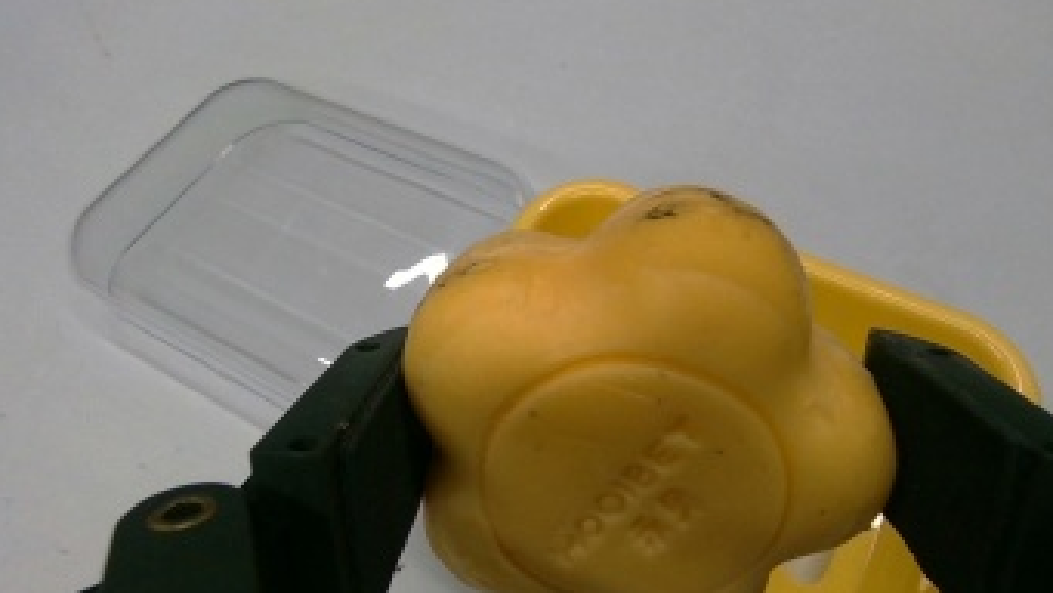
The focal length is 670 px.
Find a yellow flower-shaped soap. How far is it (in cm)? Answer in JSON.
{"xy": [653, 415], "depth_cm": 7.2}
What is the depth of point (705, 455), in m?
0.073
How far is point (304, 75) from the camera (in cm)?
26.4
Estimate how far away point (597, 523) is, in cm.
7.7
